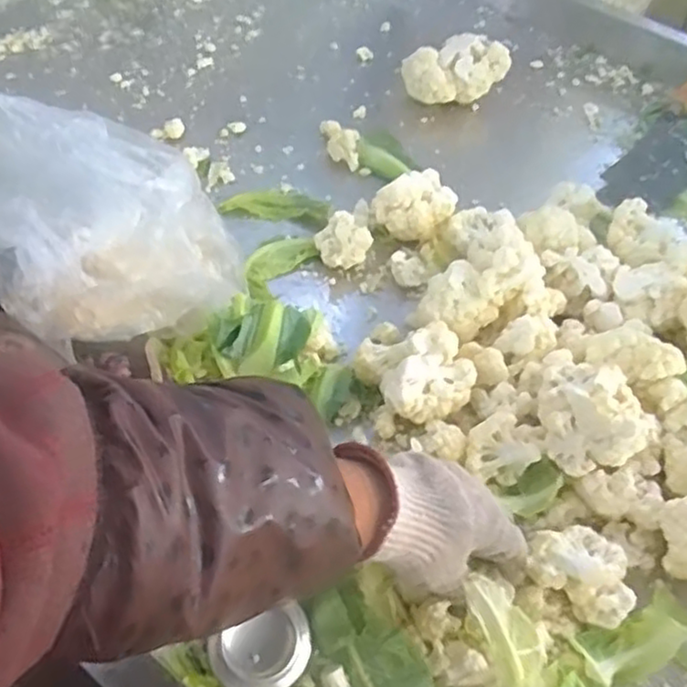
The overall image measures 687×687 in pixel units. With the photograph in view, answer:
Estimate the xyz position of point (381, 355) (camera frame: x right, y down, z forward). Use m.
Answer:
(0.034, 0.011, 0.651)

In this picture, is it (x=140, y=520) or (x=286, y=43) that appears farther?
(x=286, y=43)

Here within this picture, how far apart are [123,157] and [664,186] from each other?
0.612 meters

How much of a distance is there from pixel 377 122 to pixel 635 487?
0.545 m

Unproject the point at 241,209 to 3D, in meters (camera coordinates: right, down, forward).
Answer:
(-0.114, -0.149, 0.802)

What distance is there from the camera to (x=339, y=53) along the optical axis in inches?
37.88

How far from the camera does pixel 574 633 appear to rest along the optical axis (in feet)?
1.698

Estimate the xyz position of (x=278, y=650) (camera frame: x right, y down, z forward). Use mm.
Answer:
(-41, 191, 446)

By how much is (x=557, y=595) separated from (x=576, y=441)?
11.7cm

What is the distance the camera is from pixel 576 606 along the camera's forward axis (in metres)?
0.523

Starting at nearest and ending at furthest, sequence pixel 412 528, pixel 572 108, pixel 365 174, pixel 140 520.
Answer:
1. pixel 140 520
2. pixel 412 528
3. pixel 365 174
4. pixel 572 108

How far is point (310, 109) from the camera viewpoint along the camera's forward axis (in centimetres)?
90.2

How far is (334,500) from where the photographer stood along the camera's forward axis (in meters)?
0.373

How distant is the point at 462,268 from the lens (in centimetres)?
68.8

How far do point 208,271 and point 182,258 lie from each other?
0.104ft

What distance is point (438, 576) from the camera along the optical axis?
45.3 cm

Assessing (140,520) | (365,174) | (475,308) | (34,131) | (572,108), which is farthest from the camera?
(572,108)

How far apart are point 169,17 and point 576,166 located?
0.591 m

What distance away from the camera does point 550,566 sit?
1.707 feet

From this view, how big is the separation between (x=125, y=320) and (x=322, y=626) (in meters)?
0.260

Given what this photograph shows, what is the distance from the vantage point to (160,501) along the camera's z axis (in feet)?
0.985

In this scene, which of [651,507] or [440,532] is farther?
[651,507]

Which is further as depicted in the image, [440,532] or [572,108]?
[572,108]
